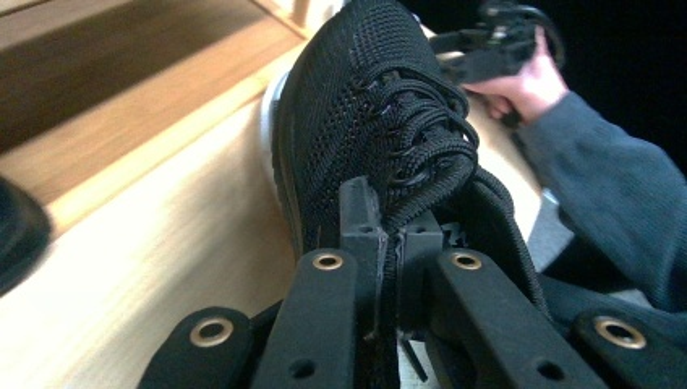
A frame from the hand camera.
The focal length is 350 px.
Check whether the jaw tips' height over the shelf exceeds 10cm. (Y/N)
Y.
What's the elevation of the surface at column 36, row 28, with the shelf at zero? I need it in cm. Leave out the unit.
0.0
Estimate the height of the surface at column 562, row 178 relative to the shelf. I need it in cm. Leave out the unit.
3.1
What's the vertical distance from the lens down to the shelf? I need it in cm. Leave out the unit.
27.9
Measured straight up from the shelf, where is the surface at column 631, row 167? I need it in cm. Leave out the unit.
7.3
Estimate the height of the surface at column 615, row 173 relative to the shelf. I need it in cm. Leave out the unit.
6.3
